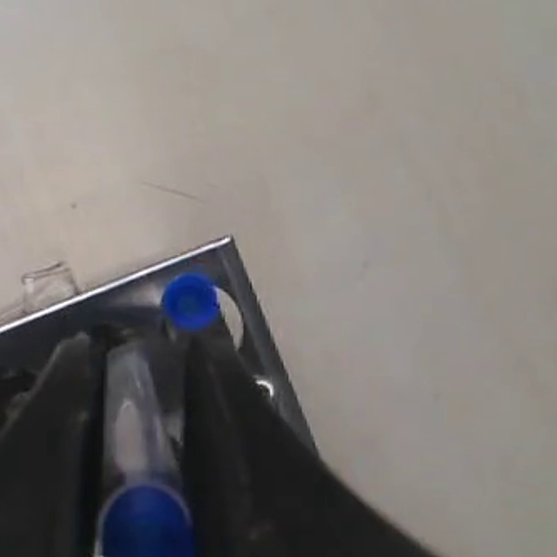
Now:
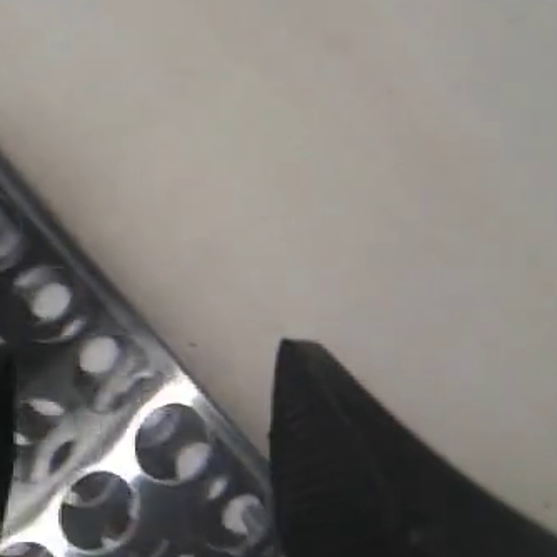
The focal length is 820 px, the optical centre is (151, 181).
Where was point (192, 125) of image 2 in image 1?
[445, 428]
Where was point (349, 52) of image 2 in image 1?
out of view
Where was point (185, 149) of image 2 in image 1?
[431, 451]
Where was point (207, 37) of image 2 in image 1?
[484, 341]
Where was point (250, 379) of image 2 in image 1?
out of view
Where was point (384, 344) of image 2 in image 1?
out of view
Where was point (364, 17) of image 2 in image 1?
out of view
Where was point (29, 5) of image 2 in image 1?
[318, 254]
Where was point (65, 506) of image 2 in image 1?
out of view
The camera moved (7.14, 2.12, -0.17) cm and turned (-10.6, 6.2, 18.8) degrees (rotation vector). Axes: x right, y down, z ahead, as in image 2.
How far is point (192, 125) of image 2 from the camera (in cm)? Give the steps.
Same point in image 1: (445, 428)
Lens distortion: small
Without the rotation = (445, 428) rotated by (10.6, -6.2, -18.8) degrees = (379, 180)
Disparity in x = 379 − 192 = 187 px
Pixels from centre = 379 − 151 = 228 px
Depth = (focal length × move right − pixels from centre × move ahead) / disparity = (820 × 7.14 − 228 × (-0.17)) / 187 = (5854.8 − (-38.76)) / 187 = 5893.56 / 187 = 31.5 cm
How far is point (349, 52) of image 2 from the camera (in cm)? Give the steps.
Same point in image 1: out of view, so can't triangulate
Depth by eye ≈ 33.6 cm
